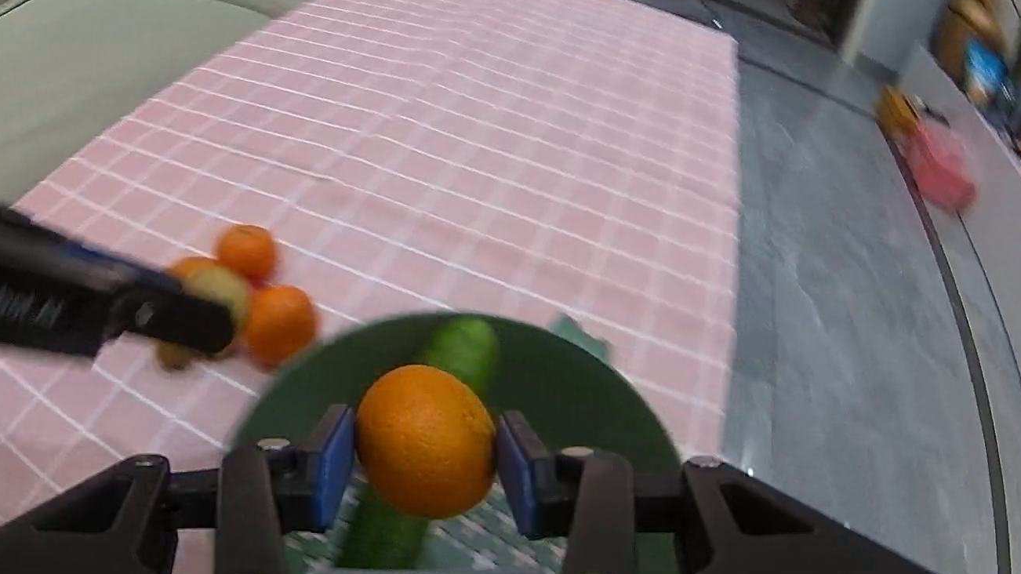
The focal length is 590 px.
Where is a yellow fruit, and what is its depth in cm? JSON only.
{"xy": [425, 433], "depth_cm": 13.2}
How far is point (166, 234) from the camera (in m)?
0.413
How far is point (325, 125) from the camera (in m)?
0.525
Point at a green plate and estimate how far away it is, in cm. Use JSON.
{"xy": [573, 397], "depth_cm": 27.5}
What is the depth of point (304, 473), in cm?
10.0
